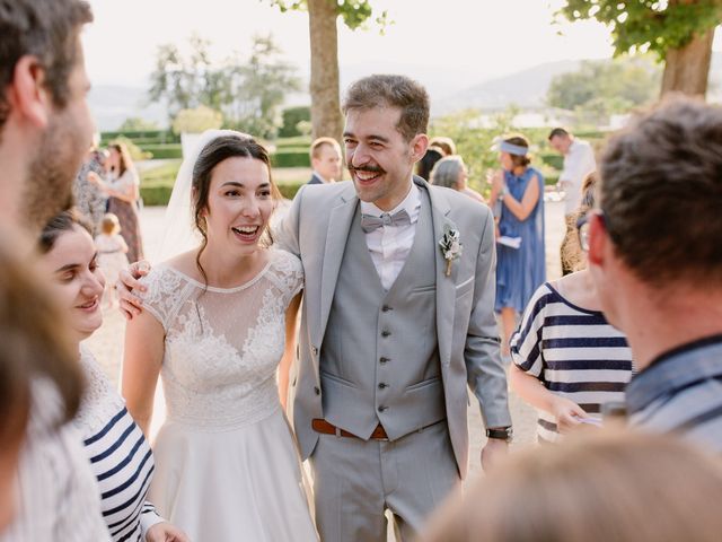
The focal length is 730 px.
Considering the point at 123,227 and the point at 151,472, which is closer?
the point at 151,472

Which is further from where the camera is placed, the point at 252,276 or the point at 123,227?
the point at 123,227

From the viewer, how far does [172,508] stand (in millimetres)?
2762

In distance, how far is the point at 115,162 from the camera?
9.48 meters

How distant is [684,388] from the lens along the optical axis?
1.08m

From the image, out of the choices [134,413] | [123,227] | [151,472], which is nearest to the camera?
[151,472]

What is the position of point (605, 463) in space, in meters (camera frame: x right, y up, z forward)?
(0.22, -0.17, 0.66)

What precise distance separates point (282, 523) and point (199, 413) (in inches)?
21.1

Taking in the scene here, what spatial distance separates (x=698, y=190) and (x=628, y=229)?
0.12 metres

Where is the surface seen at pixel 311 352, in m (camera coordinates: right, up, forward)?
(-0.19, -0.31, 2.79)

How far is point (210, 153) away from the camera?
111 inches

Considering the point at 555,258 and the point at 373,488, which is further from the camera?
the point at 555,258

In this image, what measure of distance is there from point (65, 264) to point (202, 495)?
3.72ft

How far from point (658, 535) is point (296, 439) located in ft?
8.13

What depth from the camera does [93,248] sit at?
2.15m

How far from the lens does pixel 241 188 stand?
110 inches

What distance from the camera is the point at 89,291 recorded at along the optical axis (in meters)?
2.14

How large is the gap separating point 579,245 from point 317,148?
4.81 m

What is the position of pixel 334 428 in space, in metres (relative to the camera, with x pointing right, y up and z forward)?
(-0.10, -0.61, 2.82)

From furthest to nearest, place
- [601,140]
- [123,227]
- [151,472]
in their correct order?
[123,227], [151,472], [601,140]

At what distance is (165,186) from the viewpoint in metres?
20.5

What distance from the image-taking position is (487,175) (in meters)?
9.91

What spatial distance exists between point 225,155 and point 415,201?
2.52 feet
